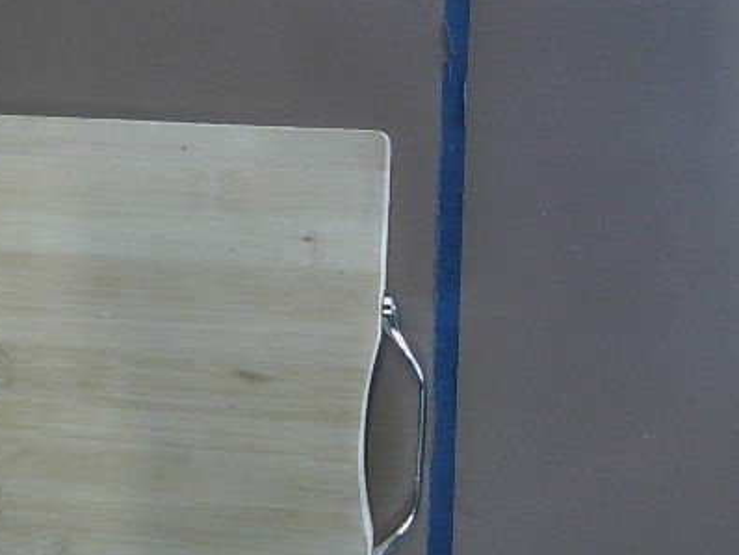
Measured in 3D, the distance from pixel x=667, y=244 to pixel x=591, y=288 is 35 millimetres.
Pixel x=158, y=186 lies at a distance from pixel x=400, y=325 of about 113 millimetres.
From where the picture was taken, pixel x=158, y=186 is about 347 millimetres away.
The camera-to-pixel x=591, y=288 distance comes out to 343 millimetres.
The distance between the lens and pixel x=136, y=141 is 347 millimetres.
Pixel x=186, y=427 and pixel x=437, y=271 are 119 millimetres apart.
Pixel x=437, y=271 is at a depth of 349 millimetres.
